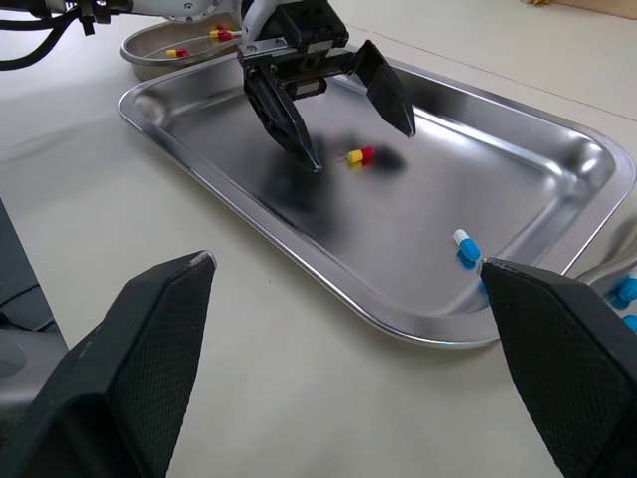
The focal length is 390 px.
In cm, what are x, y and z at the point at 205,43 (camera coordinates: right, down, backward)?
(-13.0, -22.5, -44.1)

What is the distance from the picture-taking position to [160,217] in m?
0.232

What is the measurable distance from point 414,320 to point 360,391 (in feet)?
0.121

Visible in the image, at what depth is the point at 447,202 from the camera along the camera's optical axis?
0.773ft

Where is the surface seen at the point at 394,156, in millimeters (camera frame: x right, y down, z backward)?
(52, -58, -270)

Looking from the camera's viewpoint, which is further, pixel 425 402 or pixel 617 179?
pixel 617 179

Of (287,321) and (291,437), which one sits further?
(287,321)

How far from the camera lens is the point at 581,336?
64 mm

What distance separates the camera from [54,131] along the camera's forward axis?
30.9 cm

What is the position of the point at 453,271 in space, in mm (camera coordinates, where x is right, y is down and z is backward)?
(68, 16, -198)

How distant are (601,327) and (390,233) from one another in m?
0.154

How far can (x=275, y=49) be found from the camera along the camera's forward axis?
239mm

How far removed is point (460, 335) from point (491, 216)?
109mm

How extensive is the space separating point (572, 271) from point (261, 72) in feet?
0.686

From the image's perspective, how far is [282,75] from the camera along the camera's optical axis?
0.260 metres

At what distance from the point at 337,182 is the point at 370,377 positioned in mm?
131

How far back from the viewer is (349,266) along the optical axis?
0.197m

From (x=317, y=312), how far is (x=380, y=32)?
420mm

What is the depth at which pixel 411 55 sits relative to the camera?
0.422 meters

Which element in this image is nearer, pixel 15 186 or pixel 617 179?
pixel 617 179

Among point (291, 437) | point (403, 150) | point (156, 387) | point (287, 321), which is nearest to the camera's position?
point (156, 387)

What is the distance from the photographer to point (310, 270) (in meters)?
0.167

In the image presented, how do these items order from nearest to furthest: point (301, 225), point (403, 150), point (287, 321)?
point (287, 321)
point (301, 225)
point (403, 150)
